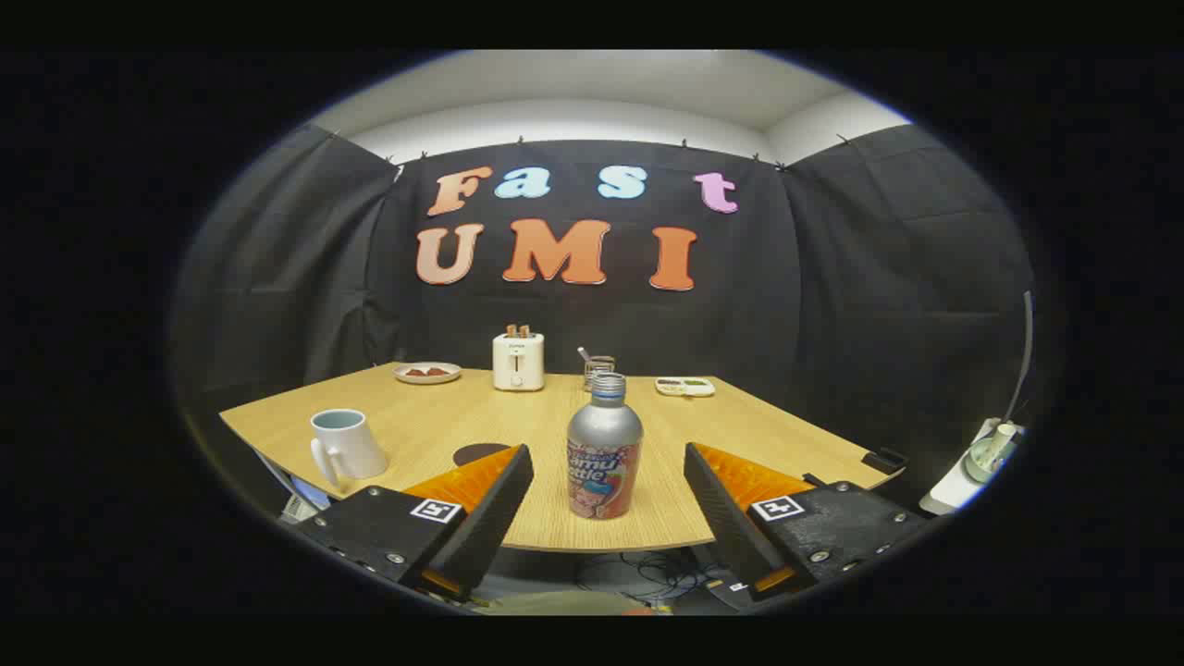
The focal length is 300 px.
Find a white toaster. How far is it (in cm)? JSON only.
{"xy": [519, 361], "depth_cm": 70.7}
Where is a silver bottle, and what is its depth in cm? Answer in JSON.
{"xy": [604, 449], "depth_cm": 23.0}
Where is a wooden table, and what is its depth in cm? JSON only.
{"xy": [435, 417], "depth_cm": 48.3}
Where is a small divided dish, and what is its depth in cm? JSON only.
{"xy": [684, 385], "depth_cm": 73.2}
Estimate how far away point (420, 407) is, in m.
0.52
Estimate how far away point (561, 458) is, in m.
0.38
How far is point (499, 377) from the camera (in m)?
0.70
